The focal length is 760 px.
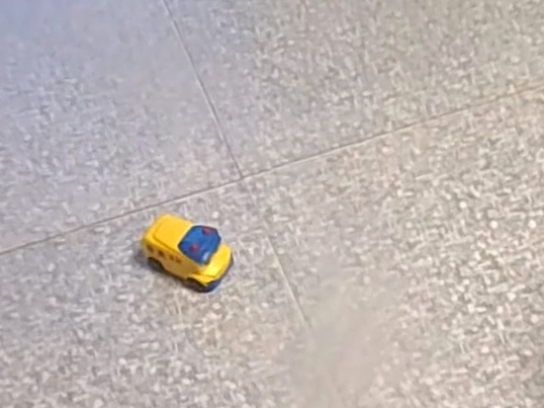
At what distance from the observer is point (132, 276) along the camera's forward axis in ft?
2.75

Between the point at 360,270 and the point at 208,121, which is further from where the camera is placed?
the point at 208,121

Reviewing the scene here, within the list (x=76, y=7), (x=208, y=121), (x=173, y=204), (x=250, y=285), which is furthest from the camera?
(x=76, y=7)

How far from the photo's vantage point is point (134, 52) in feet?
3.63

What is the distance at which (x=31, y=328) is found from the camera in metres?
0.81

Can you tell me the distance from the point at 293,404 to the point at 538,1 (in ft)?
2.36

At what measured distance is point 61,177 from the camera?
3.121 feet

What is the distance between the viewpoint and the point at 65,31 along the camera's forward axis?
3.824 ft

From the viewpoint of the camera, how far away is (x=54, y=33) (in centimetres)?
116.5

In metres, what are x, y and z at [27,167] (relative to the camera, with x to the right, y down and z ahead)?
(-0.308, -0.046, 0.969)

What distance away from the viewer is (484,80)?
100.4 centimetres

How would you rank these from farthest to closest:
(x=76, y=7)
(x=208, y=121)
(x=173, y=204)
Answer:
(x=76, y=7)
(x=208, y=121)
(x=173, y=204)

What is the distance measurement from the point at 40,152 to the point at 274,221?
1.089 ft

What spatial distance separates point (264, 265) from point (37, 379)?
0.26m

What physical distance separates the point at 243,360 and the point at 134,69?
19.78 inches

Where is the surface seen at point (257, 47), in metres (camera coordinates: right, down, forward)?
(-0.020, -0.221, 1.089)

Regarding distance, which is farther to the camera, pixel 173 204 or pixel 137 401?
pixel 173 204

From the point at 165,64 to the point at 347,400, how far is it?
0.57 m

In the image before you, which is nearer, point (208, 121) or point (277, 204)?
point (277, 204)

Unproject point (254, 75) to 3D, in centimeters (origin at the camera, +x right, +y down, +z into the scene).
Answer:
(-2.3, -17.5, 104.6)

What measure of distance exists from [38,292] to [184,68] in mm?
393

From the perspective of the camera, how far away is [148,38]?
3.694ft

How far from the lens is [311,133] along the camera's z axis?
96.3cm
